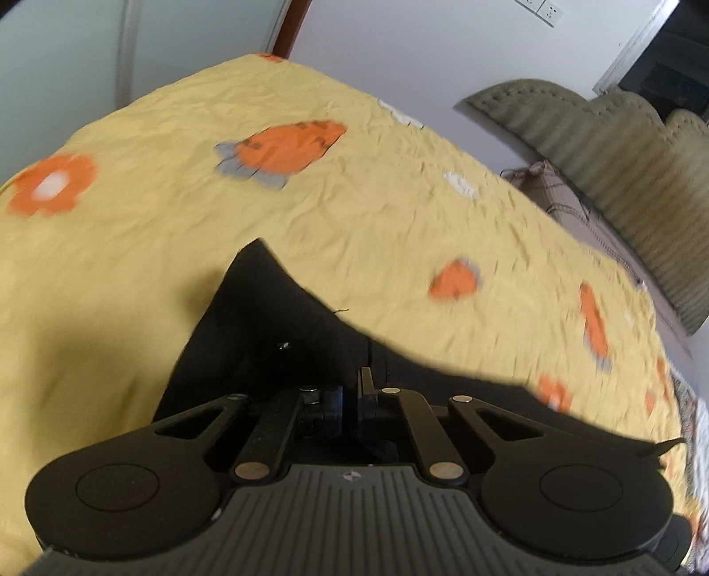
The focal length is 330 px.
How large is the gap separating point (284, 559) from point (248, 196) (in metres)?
0.314

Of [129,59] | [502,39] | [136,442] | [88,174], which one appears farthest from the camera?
[502,39]

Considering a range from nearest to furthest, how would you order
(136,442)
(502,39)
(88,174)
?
(136,442)
(88,174)
(502,39)

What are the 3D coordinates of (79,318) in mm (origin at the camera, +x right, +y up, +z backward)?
(-193, -14, -177)

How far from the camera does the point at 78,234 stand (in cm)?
20.0

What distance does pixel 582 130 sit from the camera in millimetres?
933

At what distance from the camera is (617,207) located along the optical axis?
3.578 feet

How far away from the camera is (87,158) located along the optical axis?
0.228 m

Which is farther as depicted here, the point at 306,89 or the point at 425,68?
the point at 425,68

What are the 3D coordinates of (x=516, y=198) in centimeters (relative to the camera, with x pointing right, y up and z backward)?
(34.5, 21.1, -61.2)

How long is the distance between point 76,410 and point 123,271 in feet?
0.363

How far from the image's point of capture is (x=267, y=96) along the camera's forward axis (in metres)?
0.425

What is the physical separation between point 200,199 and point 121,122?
0.537ft

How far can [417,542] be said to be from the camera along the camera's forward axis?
0.145ft

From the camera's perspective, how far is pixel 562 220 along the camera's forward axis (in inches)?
34.13

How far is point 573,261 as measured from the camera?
59.2 cm

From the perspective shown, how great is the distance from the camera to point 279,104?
42.3cm

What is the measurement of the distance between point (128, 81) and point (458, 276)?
2.418ft

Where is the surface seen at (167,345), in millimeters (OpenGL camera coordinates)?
(-128, -32, -204)

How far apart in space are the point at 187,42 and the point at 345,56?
698 millimetres

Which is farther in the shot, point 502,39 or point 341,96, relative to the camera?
point 502,39

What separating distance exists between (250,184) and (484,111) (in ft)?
3.664

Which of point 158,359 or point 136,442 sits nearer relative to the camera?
point 136,442
